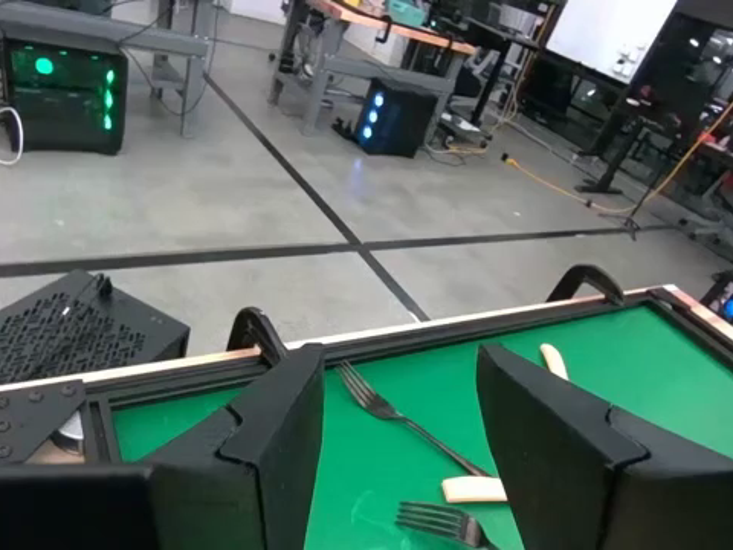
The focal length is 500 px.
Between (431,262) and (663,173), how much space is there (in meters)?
2.886

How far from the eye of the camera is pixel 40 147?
2.137 metres

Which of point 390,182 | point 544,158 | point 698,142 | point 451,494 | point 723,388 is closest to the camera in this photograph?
point 451,494

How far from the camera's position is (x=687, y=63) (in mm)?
3587

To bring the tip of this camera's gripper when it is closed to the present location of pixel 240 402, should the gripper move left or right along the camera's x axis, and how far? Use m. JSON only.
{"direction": "left", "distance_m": 0.027}

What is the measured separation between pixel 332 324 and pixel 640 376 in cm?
122.0

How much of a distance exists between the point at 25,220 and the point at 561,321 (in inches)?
71.57

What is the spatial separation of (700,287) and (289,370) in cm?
375.9

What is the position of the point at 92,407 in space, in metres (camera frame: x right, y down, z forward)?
(-0.200, 0.096, 0.352)

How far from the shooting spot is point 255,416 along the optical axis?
2.80 inches

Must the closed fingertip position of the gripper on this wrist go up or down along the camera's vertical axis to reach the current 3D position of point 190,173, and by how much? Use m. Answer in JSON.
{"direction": "up", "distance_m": 0.509}

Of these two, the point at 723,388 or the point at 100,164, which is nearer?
the point at 723,388

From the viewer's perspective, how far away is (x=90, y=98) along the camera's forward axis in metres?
2.120

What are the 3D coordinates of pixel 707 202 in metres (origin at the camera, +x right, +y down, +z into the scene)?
(2.640, -0.561, 3.857)

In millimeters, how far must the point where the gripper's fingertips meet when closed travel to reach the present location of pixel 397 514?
318

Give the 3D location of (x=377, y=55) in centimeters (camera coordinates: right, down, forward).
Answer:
(7.4, -147.0, 332.7)

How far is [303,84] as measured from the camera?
3226mm

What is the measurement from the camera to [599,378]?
2.067 ft

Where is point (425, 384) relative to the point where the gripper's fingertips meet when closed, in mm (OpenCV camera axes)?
(52, 93, 401)

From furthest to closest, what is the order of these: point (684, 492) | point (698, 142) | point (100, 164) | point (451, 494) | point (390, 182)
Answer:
point (698, 142)
point (390, 182)
point (100, 164)
point (451, 494)
point (684, 492)

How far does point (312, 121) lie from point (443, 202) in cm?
100.1

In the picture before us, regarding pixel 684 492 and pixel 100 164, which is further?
pixel 100 164

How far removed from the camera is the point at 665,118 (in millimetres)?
3522

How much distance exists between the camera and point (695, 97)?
345.0 cm

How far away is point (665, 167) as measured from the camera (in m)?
4.133

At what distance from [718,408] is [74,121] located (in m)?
2.449

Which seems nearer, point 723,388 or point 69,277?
point 723,388
